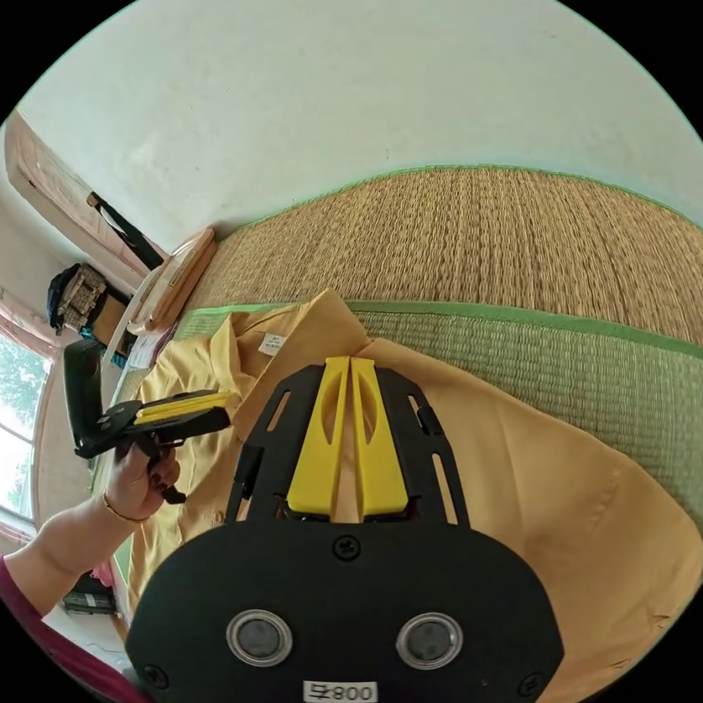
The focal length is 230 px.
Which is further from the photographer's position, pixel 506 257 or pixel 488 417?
pixel 506 257

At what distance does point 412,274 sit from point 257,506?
0.811 ft

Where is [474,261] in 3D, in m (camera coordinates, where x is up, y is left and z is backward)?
(0.095, -0.127, -0.216)

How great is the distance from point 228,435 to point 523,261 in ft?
1.27

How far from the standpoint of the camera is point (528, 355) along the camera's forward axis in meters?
0.16

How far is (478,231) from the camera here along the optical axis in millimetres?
229

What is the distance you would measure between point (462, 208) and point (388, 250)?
0.381 feet

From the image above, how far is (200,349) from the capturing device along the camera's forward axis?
32.1 centimetres

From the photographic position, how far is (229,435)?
25.5 cm

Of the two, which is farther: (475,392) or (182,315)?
(182,315)

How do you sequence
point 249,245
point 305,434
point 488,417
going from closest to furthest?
point 305,434
point 488,417
point 249,245

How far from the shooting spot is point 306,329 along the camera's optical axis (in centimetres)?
20.0

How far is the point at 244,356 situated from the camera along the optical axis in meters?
0.28

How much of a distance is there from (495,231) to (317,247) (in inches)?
9.95

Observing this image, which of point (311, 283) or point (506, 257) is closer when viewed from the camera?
point (506, 257)

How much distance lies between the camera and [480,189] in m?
0.26

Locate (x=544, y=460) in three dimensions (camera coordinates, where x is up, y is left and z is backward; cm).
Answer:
(-7.0, -12.9, -11.3)

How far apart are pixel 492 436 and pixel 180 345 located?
45.6 cm

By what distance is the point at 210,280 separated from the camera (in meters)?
0.51

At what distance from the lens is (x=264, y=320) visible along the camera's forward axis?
11.89 inches

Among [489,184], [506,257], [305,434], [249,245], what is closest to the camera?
[305,434]

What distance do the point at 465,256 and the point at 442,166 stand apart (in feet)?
0.74

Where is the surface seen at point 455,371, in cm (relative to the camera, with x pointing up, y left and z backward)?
(-1.4, -8.0, -16.9)
